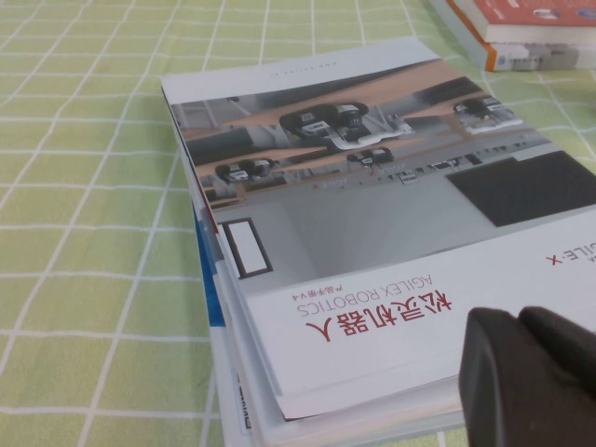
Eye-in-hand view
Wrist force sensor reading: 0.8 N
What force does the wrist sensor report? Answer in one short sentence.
The wrist sensor reports a force of 0.8 N.
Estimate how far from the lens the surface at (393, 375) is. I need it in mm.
approximately 218 millimetres
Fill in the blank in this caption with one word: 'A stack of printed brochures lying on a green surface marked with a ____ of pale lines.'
grid
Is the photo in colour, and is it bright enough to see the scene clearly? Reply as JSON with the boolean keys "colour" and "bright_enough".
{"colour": true, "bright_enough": true}
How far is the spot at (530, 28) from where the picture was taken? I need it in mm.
approximately 477 millimetres
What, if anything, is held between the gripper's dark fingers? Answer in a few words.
nothing
